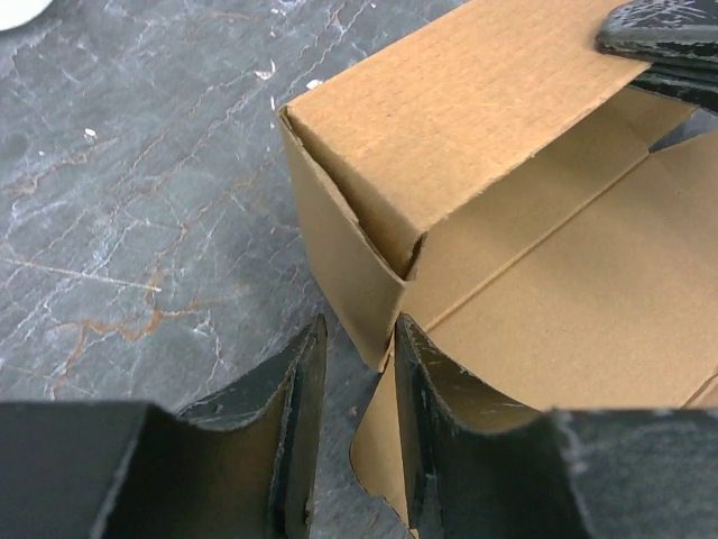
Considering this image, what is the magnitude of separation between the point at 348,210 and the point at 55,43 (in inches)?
8.07

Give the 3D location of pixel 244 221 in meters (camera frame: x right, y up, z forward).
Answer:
(-0.053, 0.021, 0.192)

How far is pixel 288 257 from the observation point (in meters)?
0.188

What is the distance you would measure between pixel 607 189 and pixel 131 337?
0.221 meters

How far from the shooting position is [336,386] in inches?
6.83

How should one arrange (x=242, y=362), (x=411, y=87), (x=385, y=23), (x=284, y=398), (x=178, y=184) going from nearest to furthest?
(x=284, y=398)
(x=411, y=87)
(x=242, y=362)
(x=178, y=184)
(x=385, y=23)

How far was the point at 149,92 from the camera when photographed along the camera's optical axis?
20.8 cm

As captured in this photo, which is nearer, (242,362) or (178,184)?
(242,362)

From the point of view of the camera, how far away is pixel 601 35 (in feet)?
0.355

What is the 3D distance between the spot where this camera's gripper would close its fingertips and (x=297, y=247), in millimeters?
57

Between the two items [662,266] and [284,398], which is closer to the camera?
[284,398]

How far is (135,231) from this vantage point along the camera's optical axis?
186mm

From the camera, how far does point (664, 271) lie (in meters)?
0.200

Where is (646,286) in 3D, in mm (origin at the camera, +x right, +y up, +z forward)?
(127, -7, 197)

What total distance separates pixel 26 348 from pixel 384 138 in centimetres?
16.2

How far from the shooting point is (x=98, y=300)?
17.5 centimetres

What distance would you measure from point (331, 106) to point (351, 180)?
0.021 m

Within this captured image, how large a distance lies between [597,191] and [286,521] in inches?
7.79

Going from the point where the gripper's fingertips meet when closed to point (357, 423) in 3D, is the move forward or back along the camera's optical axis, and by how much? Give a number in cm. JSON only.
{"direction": "forward", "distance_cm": 2.1}

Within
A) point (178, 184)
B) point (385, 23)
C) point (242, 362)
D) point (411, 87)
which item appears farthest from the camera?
point (385, 23)

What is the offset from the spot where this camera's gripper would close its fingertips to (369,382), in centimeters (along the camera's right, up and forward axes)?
(0.4, -2.5, 2.6)

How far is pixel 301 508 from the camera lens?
0.096m

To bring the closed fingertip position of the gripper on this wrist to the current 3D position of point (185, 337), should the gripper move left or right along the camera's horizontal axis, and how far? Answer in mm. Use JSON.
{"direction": "left", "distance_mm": 69}

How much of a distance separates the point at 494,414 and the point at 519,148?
5.8cm

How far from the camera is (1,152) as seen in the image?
191mm

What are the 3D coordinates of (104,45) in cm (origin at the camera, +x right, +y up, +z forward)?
(-12.8, 11.0, 21.4)

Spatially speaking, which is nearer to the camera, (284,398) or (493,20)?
(284,398)
